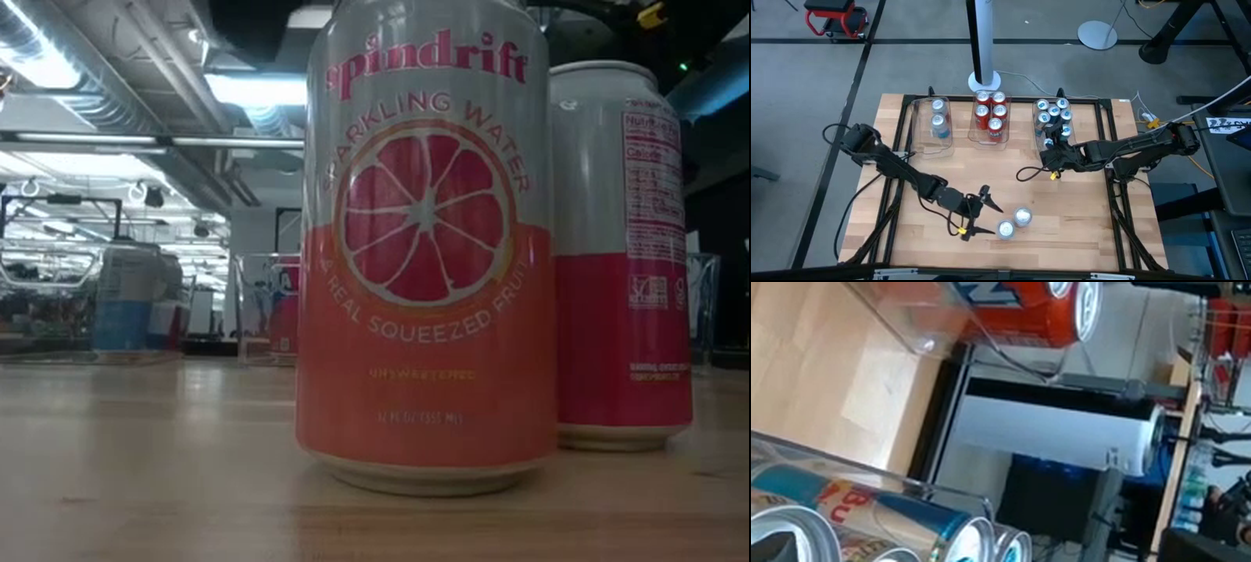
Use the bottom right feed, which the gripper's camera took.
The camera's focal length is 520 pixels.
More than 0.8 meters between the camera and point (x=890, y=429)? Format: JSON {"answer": false}
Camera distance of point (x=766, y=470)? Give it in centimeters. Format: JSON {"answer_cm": 25.2}
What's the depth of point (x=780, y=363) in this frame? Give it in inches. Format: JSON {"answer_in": 11.2}
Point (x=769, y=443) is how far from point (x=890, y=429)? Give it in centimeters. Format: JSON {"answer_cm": 12.0}
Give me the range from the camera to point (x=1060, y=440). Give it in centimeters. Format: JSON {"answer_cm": 122.3}
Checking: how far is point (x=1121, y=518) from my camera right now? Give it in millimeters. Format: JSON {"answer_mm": 3362}
